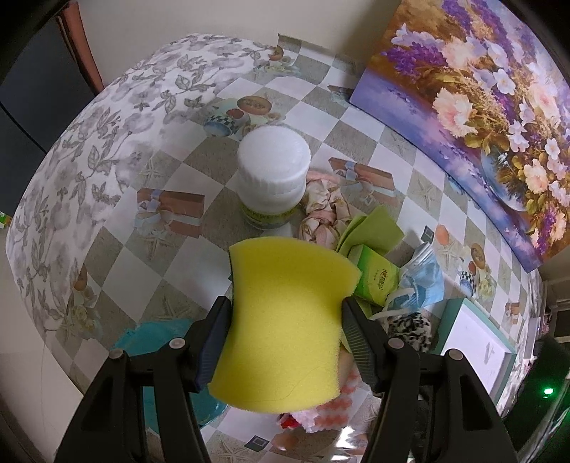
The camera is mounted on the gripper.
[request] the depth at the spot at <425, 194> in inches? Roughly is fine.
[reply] Roughly 10 in
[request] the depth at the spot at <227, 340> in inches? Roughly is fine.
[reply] Roughly 4 in
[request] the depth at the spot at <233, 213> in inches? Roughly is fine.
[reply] Roughly 9 in
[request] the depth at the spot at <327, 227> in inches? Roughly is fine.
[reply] Roughly 8 in
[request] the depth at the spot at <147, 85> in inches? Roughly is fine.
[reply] Roughly 10 in
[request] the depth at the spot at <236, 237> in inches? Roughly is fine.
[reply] Roughly 9 in
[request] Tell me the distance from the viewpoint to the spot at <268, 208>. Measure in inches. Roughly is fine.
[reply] Roughly 6 in
